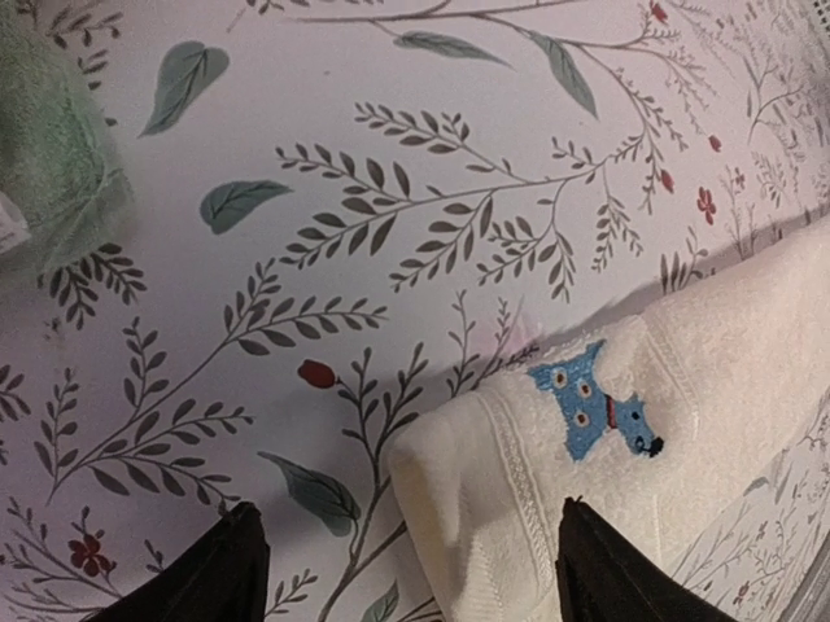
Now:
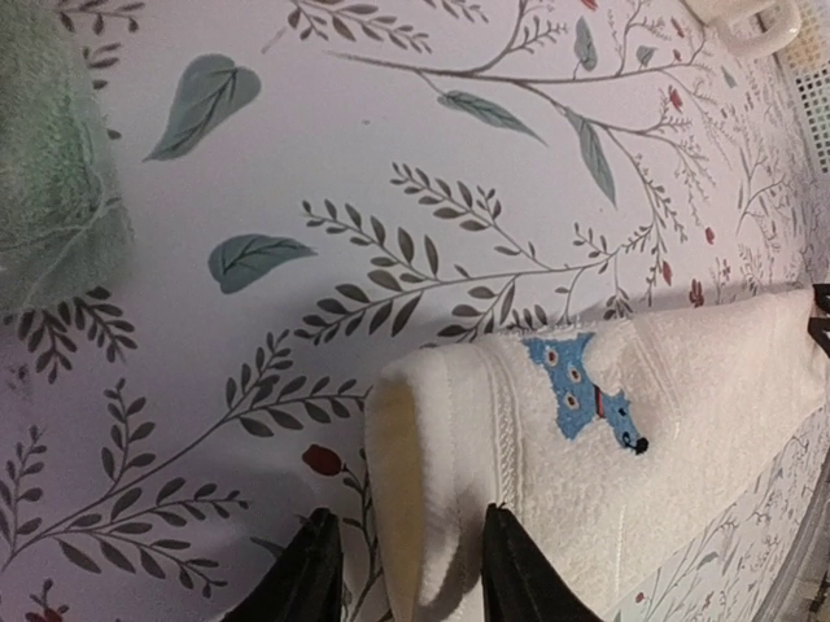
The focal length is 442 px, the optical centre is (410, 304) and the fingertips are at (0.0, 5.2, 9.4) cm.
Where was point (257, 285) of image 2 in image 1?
[243, 224]
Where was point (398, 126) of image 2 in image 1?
[358, 71]
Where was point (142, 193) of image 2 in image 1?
[138, 163]
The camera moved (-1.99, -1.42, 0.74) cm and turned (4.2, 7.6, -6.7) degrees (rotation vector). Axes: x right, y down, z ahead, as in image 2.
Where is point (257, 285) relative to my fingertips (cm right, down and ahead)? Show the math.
In image 1: (243, 224)
Lens distortion: small
Without the rotation = (243, 224) rotated by (-4.2, -7.6, 6.7) degrees = (184, 230)
Parallax in x = 184 − 257 = -73 px
Pixels from centre = 184 − 410 = -226 px
Depth = (focal length × move right − pixels from centre × move ahead) ÷ parallax = (442 × (-1.99) − (-226) × 0.74) ÷ (-73) = (-879.58 − (-167.24)) ÷ (-73) = -712.34 ÷ (-73) = 9.8 cm
Right of the camera = (x − centre x) × depth ÷ focal length = (257 − 410) × 9.8 ÷ 442 = -3.4 cm
Down from the camera = (y − centre y) × depth ÷ focal length = (285 − 304) × 9.8 ÷ 442 = -0.4 cm
From the fingertips = (right, down, depth) − fingertips = (-3.4, -0.4, 9.8) − (0.0, 5.2, 9.4) = (-3.4, -5.6, 0.4) cm
Between the fingers? no
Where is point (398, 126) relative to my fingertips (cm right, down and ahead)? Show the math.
In image 1: (358, 71)
Lens distortion: large, but it has little effect on this depth
Without the rotation = (358, 71) rotated by (-4.2, -7.6, 6.7) degrees = (326, 99)
Parallax in x = 326 − 398 = -72 px
Pixels from centre = 326 − 410 = -84 px
Depth = (focal length × move right − pixels from centre × move ahead) ÷ parallax = (442 × (-1.99) − (-84) × 0.74) ÷ (-72) = (-879.58 − (-62.16)) ÷ (-72) = -817.42 ÷ (-72) = 11.4 cm
Right of the camera ≈ -0.3 cm
Down from the camera ≈ -4.9 cm
From the fingertips = (right, down, depth) − fingertips = (-0.3, -4.9, 11.4) − (0.0, 5.2, 9.4) = (-0.3, -10.1, 2.0) cm
Between the fingers? no
